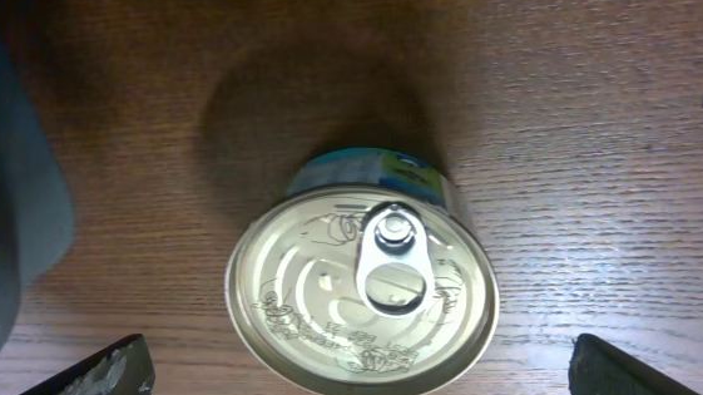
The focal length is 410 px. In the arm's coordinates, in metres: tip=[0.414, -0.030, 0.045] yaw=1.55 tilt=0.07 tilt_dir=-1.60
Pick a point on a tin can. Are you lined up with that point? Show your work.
Tin can: at (362, 295)
Where the gripper would land: (368, 299)
Gap right in the image ≈ -0.001 m
Gap up in the image ≈ 0.001 m
Image right, in the arm's axes = (cos(yaw), sin(yaw)) = (cos(1.55), sin(1.55)) = (0.021, 1.000)
Image up, in the arm's axes = (-sin(yaw), cos(yaw)) = (-1.000, 0.021)
Move = gap right × image right + gap up × image up = -0.001 × (0.021, 1.000) + 0.001 × (-1.000, 0.021) = (-0.001, -0.001) m
Target = tip + move = (0.414, -0.030) + (-0.001, -0.001) = (0.413, -0.031) m
Distance to move = √((-0.001)² + (-0.001)²) = 0.001 m
Lined up (within 0.02 m)? 0.001 < 0.02, so yes
